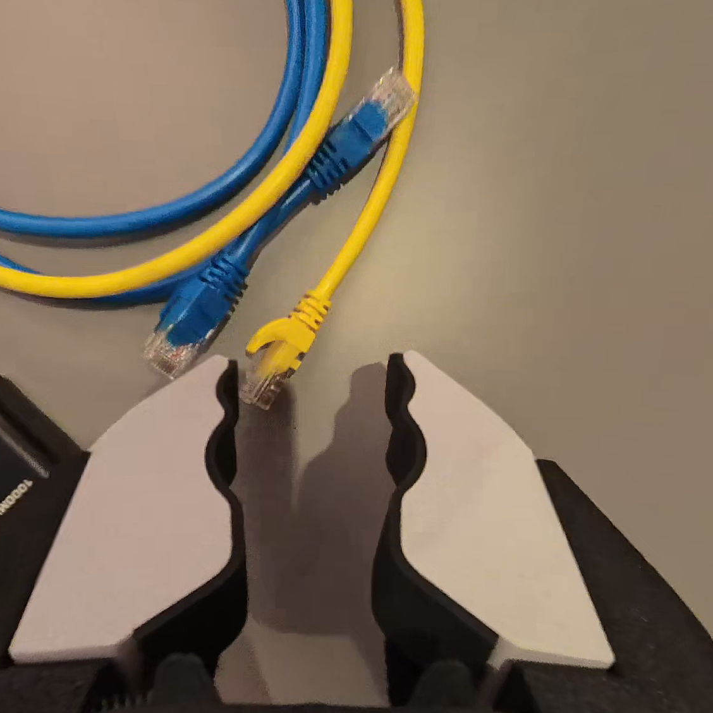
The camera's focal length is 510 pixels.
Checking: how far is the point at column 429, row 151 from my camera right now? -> 16.9cm
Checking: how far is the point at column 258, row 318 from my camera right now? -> 16.4cm
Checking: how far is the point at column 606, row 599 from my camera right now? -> 6.9cm
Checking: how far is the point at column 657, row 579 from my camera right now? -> 7.2cm
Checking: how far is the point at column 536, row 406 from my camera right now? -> 17.4cm
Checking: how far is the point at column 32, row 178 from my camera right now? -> 15.6cm
